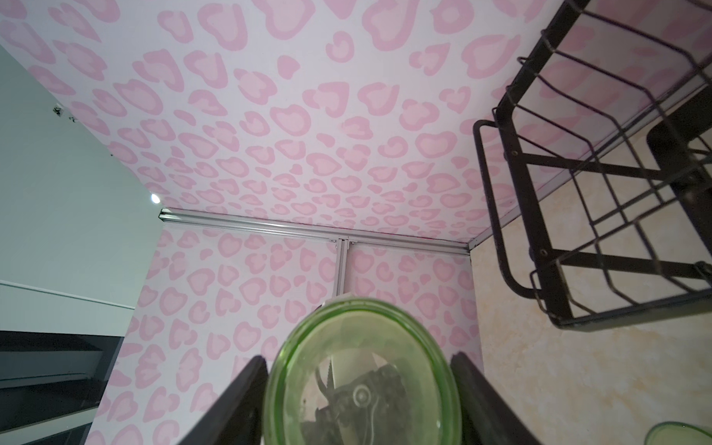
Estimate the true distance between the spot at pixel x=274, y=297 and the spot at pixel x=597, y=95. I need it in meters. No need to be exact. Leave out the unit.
0.78

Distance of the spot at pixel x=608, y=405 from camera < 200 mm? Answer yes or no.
no

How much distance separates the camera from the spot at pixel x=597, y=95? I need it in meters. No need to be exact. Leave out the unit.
0.36

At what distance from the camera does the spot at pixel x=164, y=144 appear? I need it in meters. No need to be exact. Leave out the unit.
0.55

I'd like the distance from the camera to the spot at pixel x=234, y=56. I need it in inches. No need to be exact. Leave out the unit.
15

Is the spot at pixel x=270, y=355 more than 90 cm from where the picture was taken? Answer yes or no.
no

